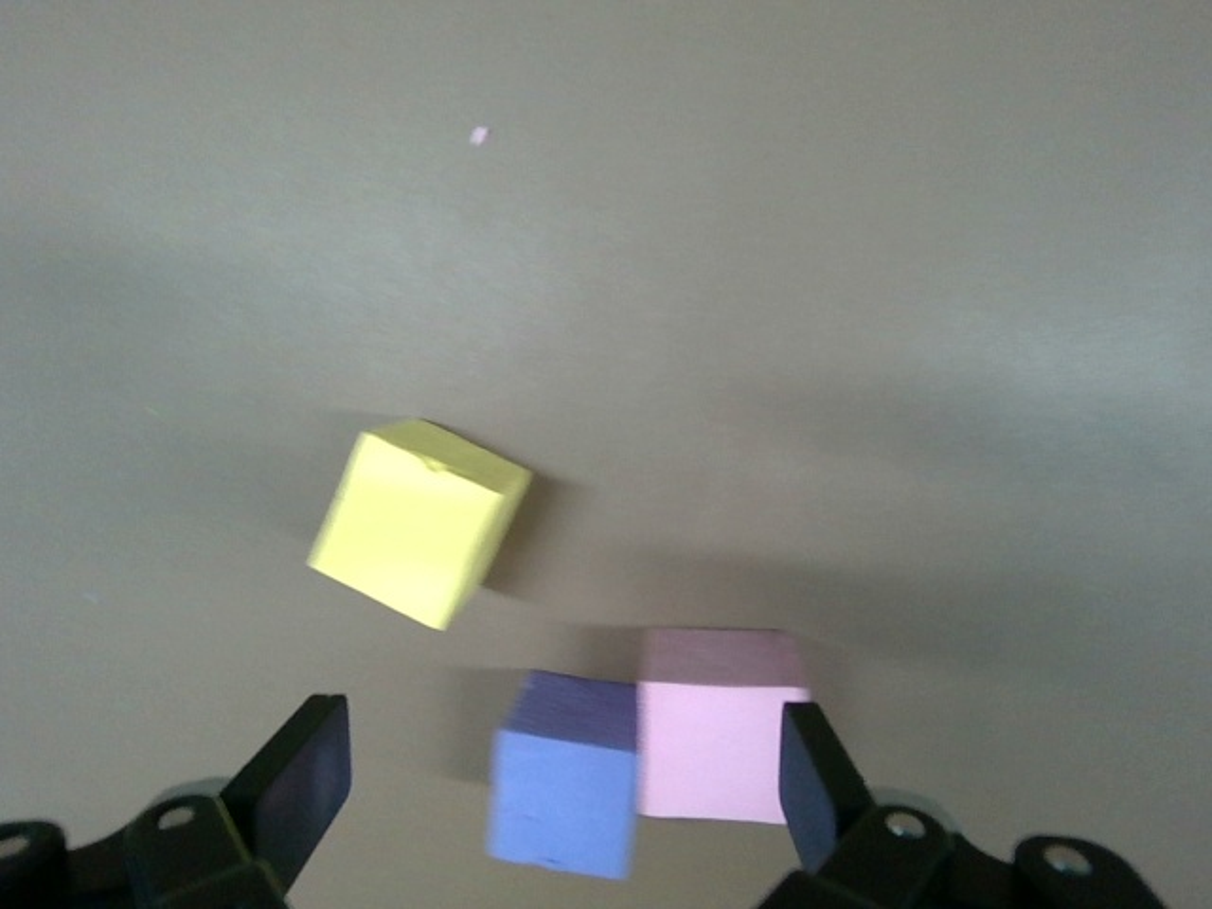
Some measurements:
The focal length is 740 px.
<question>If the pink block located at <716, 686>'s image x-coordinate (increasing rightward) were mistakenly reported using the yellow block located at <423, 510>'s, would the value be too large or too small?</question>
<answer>Too small</answer>
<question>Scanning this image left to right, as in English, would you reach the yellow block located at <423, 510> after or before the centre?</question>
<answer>Before</answer>
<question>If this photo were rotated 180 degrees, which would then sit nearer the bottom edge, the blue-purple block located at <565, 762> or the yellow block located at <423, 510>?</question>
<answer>The yellow block</answer>
